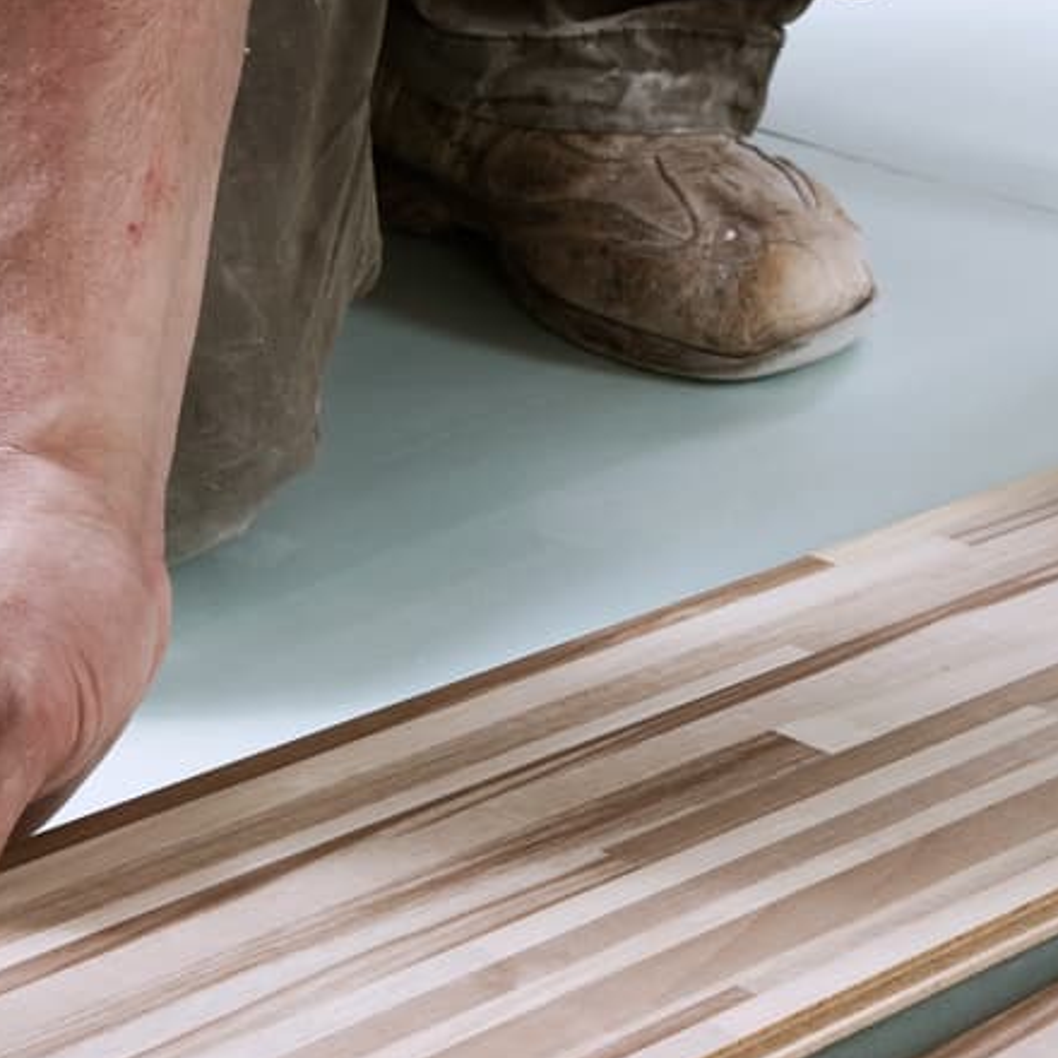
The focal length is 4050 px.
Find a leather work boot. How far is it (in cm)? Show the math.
Position in the image: (636, 234)
Edge pixels: (381, 152), (866, 311)
Size in the image = √((866 − 381)² + (311 − 152)²) = 510 px
Physical size ≈ 18.5 cm
Depth = focal length × physical size ÷ size in the image = 4050 × 18.5 ÷ 510 = 146.9 cm
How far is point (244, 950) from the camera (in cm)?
105.8
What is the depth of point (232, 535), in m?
1.313
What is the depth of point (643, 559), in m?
1.319
